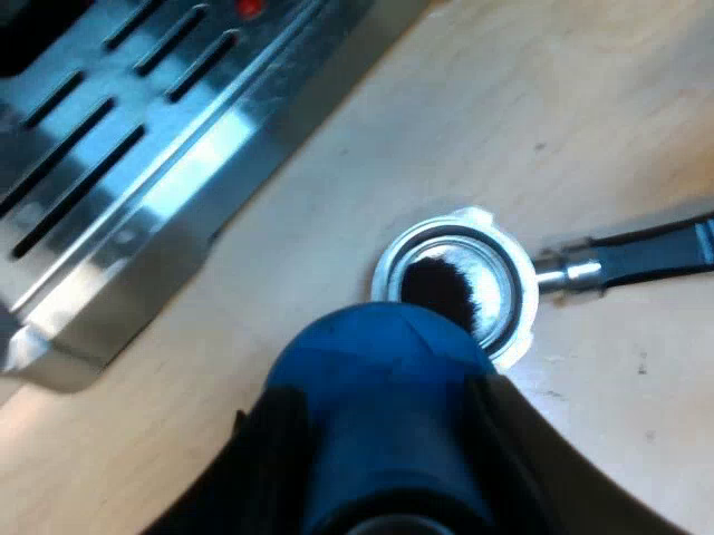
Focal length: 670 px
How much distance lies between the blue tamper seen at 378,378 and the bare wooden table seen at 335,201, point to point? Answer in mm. Around 187 mm.
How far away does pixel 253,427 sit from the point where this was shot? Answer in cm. I'd say 9.8 cm.
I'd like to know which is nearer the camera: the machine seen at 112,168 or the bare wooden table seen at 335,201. The machine is the nearer one.
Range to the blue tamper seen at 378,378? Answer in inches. The blue tamper seen at 378,378 sits about 4.7 in away.
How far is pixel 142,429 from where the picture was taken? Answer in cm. Roughly 27.9 cm from the viewpoint.
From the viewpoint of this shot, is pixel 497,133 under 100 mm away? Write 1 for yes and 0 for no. 0
